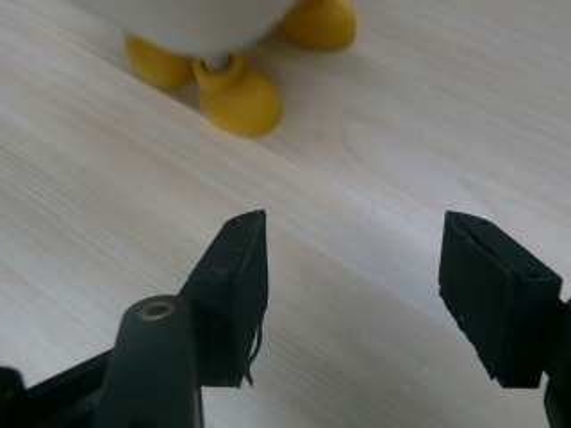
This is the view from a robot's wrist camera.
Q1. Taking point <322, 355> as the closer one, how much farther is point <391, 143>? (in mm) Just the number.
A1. 42

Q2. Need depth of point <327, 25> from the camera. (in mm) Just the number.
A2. 221

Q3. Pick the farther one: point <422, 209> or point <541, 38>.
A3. point <541, 38>

